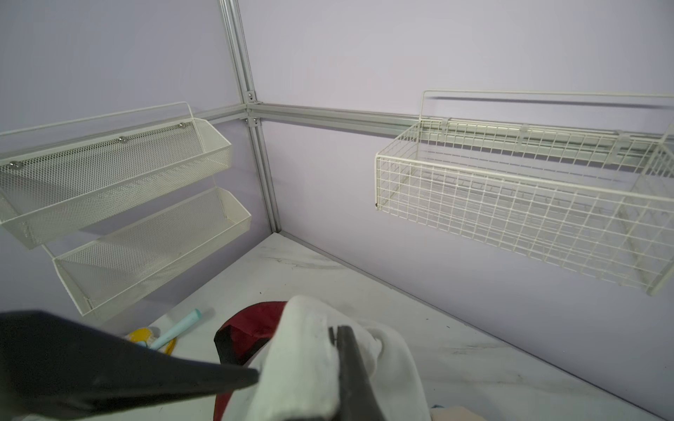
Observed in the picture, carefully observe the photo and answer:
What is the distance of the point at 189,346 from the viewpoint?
1.690ft

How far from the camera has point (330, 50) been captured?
460 mm

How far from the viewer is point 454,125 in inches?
14.20

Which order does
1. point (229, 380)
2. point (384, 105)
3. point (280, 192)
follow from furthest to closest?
point (280, 192) → point (384, 105) → point (229, 380)

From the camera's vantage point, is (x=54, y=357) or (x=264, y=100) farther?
(x=264, y=100)

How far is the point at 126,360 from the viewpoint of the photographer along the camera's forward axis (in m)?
0.076

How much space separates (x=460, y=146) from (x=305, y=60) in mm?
353

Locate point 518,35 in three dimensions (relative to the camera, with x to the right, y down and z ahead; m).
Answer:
(0.232, -0.197, 0.293)

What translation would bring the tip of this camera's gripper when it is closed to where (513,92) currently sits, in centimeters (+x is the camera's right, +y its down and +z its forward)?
(23.3, -18.7, 21.0)

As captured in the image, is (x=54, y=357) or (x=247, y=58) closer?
(x=54, y=357)

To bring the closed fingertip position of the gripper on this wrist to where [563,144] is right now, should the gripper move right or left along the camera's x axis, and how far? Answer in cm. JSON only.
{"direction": "right", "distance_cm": 29.4}

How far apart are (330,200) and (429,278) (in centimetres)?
30.3

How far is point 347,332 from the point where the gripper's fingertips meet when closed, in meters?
0.011

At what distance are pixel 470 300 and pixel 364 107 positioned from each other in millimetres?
440

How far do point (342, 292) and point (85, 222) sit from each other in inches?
19.93

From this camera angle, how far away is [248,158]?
2.381 feet

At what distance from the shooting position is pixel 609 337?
0.379 metres

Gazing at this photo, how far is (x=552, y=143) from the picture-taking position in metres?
0.304

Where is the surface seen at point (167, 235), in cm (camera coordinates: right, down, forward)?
(-39.4, 6.6, 56.1)

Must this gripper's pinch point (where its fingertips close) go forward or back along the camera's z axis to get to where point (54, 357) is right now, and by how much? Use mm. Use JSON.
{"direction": "back", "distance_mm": 29}

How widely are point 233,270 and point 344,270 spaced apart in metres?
0.328

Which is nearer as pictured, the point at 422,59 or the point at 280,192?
the point at 422,59

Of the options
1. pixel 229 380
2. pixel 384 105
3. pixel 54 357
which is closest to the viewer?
pixel 54 357

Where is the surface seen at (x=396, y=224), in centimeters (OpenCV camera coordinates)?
(14.8, 4.1, 54.5)

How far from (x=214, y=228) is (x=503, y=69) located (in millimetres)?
687

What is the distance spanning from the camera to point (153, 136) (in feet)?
1.640

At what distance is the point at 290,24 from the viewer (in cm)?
49.2
